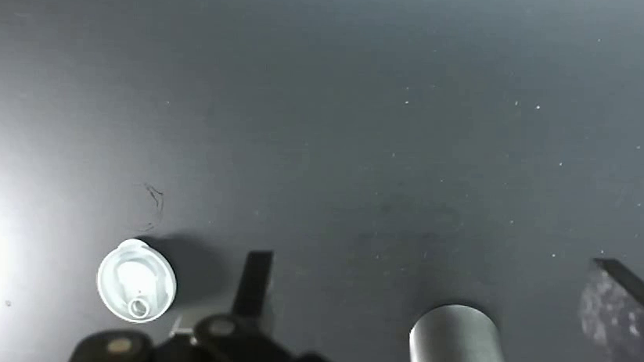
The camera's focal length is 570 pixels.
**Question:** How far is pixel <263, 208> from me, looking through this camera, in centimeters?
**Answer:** 60.1 cm

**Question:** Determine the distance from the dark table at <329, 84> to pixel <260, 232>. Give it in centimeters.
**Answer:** 17.3 cm

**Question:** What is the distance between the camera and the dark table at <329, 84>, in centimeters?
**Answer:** 55.7 cm

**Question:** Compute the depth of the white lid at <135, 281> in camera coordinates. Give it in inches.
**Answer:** 24.5 in

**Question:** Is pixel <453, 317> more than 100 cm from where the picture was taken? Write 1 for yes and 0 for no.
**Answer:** 0

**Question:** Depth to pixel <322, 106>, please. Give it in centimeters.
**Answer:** 56.3 cm

